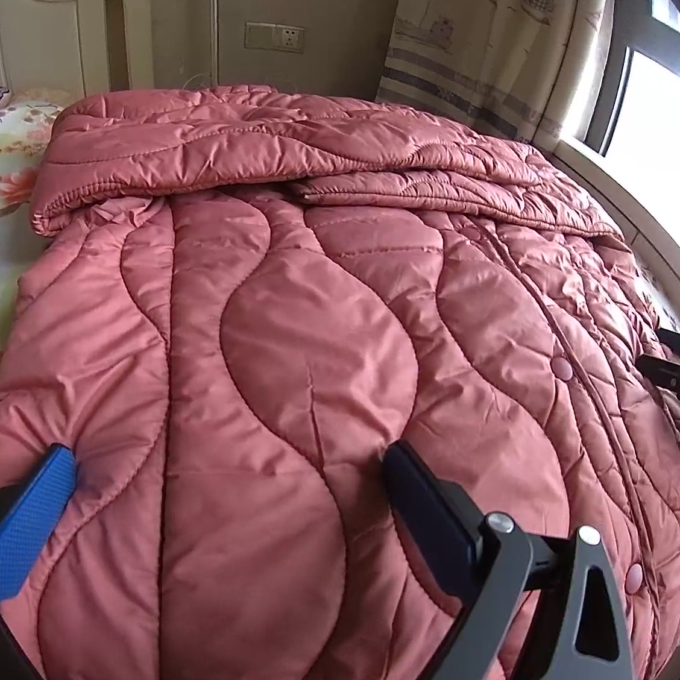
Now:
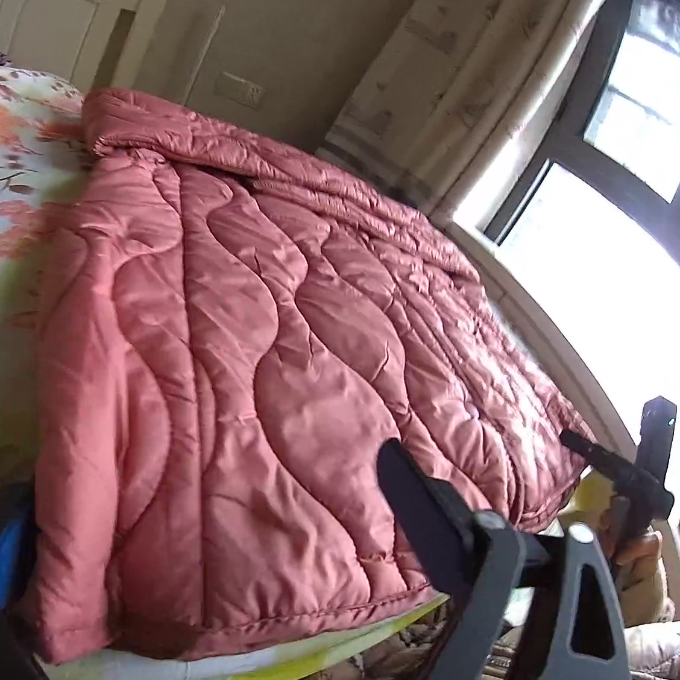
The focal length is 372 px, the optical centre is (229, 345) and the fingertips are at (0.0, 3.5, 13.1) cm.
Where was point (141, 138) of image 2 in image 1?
[96, 188]
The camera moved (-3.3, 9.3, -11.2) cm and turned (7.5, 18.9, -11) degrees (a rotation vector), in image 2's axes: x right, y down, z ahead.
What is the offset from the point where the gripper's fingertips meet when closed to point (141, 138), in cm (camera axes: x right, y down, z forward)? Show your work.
In image 1: (96, 188)
Lens distortion: large, but it mostly cancels out here
With the camera's turn undone = (96, 188) rotated by (-7.5, -18.9, 11) degrees = (-19, 183)
Shift in x = -19 - 141 = -160 px
Pixels from centre = -19 - 229 = -248 px
Depth = (focal length · move right - pixels from centre · move ahead) / shift = (372 · (-3.3) - (-248) · (-11.2)) / (-160) = (-1227.6 - 2777.6) / (-160) = -4005.2 / (-160) = 25.0 cm
Right of the camera ≈ -6.9 cm
Down from the camera ≈ -16.1 cm
From the fingertips = (right, down, depth) - fingertips = (-6.9, -16.1, 25.0) - (0.0, 3.5, 13.1) = (-6.9, -19.6, 11.9) cm
If I closed now, would that point be between the fingertips? no
